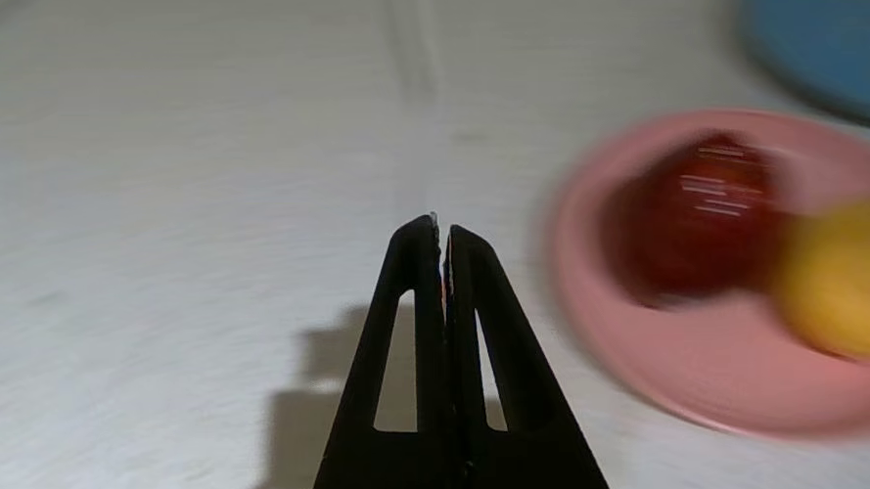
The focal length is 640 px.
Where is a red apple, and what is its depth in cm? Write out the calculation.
Position in the image: (695, 220)
Endpoints: (672, 153), (717, 291)
Span in pixels = sqrt((717 - 672)^2 + (291 - 153)^2) = 145 px
True span ≈ 6.4 cm
Depth = focal length * true span / span in pixels = 640 * 6.4 / 145 = 28.2 cm
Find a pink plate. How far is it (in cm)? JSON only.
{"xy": [708, 357], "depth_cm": 30.7}
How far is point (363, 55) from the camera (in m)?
0.459
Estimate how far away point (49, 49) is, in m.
0.513
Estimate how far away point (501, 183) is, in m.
0.382
